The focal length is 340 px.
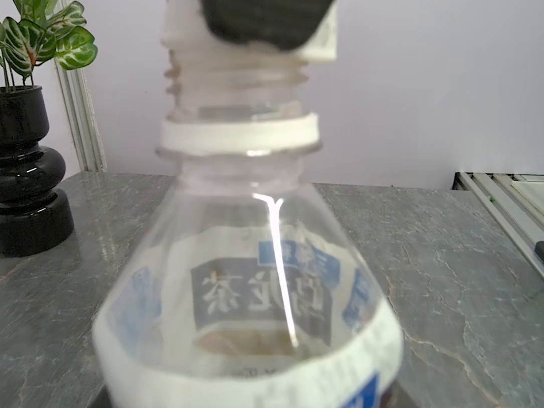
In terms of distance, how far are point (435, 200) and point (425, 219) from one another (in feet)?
0.21

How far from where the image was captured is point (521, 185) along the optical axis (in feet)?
1.79

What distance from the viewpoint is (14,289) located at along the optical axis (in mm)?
339

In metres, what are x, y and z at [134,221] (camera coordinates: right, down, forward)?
(-0.195, 0.022, 0.464)

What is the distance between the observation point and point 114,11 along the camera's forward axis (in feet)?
1.89

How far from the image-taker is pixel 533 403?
0.24 m

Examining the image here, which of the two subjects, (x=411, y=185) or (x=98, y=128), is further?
(x=98, y=128)

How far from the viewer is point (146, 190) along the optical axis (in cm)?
55.9

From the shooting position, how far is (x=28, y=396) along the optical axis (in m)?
0.24

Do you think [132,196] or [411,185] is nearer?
[132,196]

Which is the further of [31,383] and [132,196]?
[132,196]

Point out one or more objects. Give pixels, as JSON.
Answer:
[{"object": "white printed label", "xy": [249, 300]}]

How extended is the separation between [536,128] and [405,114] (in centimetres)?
19.6

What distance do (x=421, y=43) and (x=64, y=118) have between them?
0.66 m

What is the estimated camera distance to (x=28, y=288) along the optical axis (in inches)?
13.35

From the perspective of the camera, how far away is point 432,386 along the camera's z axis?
9.89 inches

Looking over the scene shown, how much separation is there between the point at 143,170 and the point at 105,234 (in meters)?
0.29

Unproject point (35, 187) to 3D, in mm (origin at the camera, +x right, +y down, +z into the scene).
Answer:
(-274, -18, 371)
